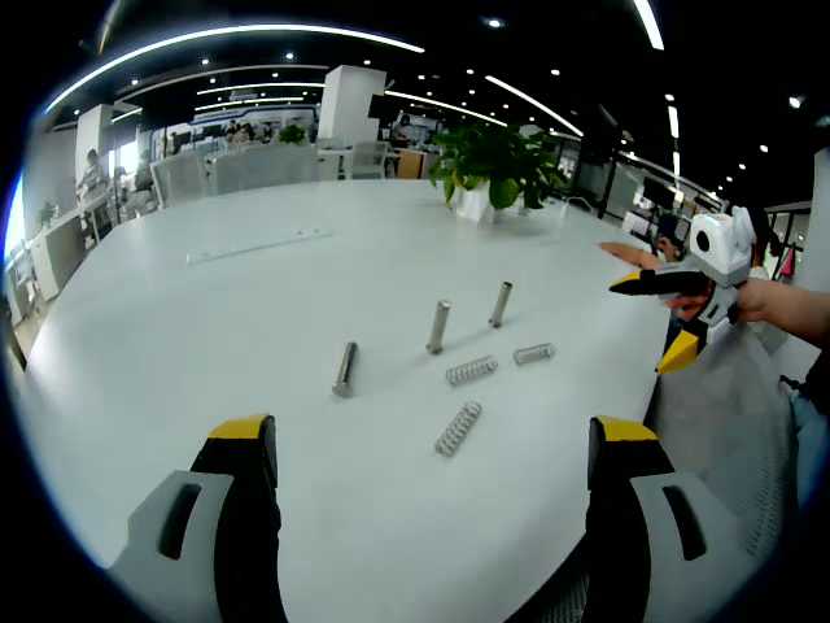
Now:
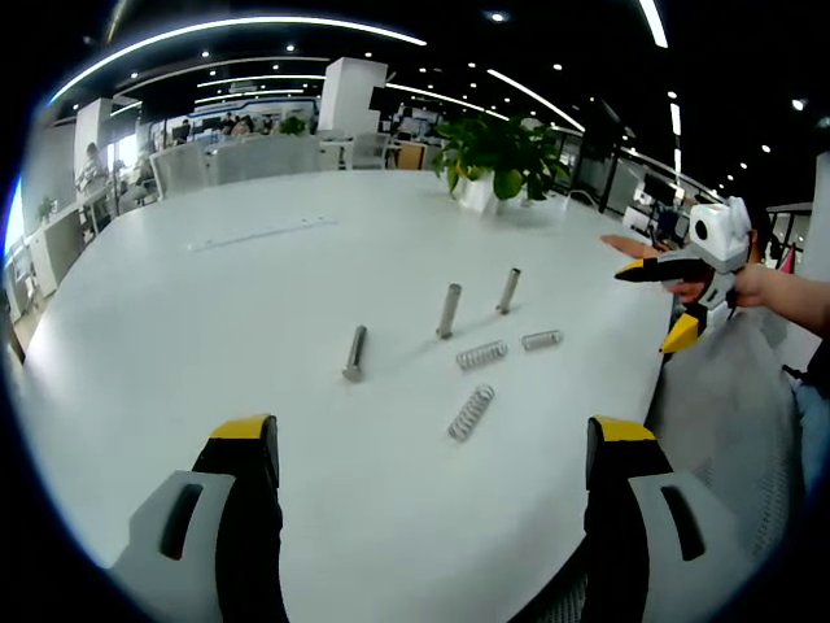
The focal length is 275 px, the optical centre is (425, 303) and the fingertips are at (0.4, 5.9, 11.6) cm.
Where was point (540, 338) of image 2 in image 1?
[532, 352]
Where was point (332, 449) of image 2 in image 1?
[323, 462]
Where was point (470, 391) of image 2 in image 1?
[458, 407]
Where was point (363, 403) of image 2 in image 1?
[354, 417]
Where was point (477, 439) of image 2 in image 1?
[465, 454]
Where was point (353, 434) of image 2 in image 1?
[343, 447]
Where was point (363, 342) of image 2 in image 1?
[353, 359]
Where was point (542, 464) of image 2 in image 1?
[532, 478]
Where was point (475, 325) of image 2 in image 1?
[466, 339]
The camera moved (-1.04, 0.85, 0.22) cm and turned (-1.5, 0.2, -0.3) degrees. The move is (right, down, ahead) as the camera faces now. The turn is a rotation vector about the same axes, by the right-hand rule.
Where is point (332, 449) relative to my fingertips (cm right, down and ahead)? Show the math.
Same point in image 1: (323, 462)
Lens distortion: too large to triangulate
Depth ≈ 16.3 cm
Right of the camera ≈ -6.4 cm
Down from the camera ≈ 10.1 cm
From the fingertips = (right, down, depth) - fingertips = (-6.4, 10.1, 16.3) - (0.4, 5.9, 11.6) = (-6.8, 4.2, 4.7) cm
Between the fingers? no
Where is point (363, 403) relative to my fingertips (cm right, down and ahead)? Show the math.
Same point in image 1: (354, 417)
Lens distortion: too large to triangulate
Depth ≈ 20.1 cm
Right of the camera ≈ -4.8 cm
Down from the camera ≈ 7.7 cm
From the fingertips = (right, down, depth) - fingertips = (-4.8, 7.7, 20.1) - (0.4, 5.9, 11.6) = (-5.2, 1.8, 8.5) cm
Between the fingers? no
